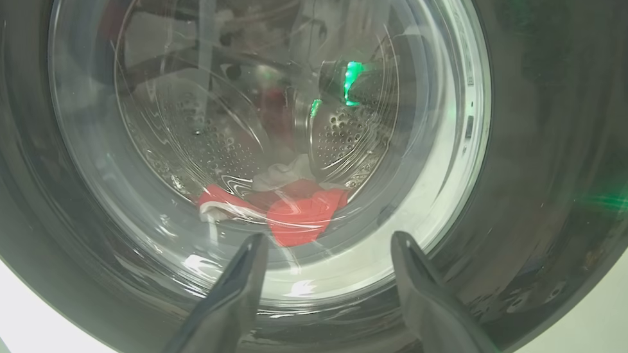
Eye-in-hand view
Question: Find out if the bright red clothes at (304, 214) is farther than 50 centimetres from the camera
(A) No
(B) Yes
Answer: (A)

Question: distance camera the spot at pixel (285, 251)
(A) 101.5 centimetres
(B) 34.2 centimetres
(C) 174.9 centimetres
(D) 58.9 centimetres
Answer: (B)

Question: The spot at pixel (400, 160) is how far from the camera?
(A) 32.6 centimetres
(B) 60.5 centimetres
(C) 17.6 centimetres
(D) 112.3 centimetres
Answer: (A)

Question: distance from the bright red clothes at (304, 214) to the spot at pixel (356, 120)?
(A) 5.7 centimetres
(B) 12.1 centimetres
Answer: (B)

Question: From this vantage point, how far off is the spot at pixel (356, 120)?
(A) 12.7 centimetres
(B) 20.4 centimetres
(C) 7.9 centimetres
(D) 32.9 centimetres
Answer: (D)

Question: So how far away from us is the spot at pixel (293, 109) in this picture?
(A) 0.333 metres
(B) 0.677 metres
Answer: (A)

